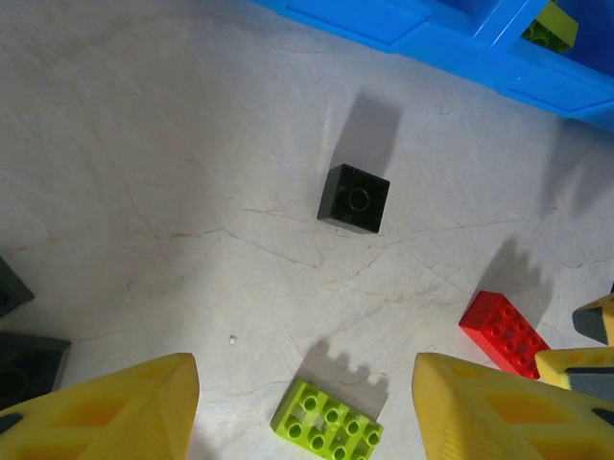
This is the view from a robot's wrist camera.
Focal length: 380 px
Shift needed to aim at the lime green studded brick at x=314, y=421, excluding any forward motion?
=> The gripper is lined up with the lime green studded brick at x=314, y=421 once it moves 0.7cm to the right and 11.7cm down.
Relative to my fingertips, how far to the side is the black cube at x=352, y=203?
=> To be in line with the black cube at x=352, y=203, the fingertips should slide 2.8cm to the right.
Which side of the fingers is the red lego on, and how far over?
=> Laterally, the red lego lies away from the gripper tips by 12.6cm to the right.
From the fingertips, how far forward (along the gripper axis) is the red lego?
=> Along where the gripper points, the separation between its tips and the red lego is 12.9cm.
